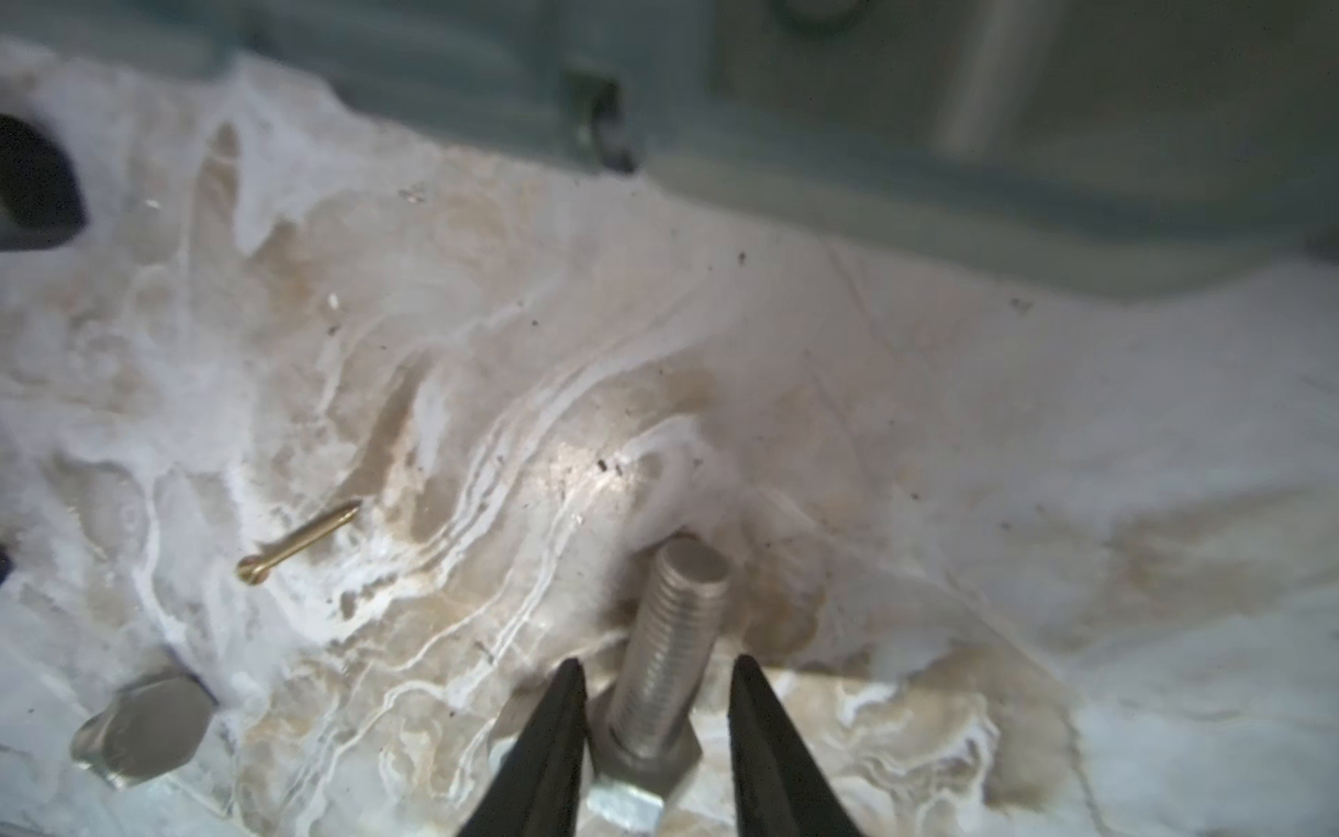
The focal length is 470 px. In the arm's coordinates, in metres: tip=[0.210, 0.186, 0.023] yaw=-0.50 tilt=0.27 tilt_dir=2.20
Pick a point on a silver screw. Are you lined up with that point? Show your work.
Silver screw: pixel (671, 653)
Spot straight below the gripper: (655, 684)
Gap right in the picture ~ 0.004 m
Gap up in the picture ~ 0.012 m
Picture right, in the arm's axes = (cos(yaw), sin(yaw)) = (cos(-0.50), sin(-0.50)) = (0.878, -0.479)
Picture up, in the arm's axes = (-sin(yaw), cos(yaw)) = (0.479, 0.878)
Move = gap right * picture right + gap up * picture up = 0.004 * (0.878, -0.479) + 0.012 * (0.479, 0.878) = (0.009, 0.009) m
Goal = tip + move = (0.210, 0.186) + (0.009, 0.009) = (0.219, 0.195) m
Length of the move = sqrt(0.009**2 + 0.009**2) = 0.013 m
Lined up (within 0.02 m)? 0.013 < 0.02, so yes
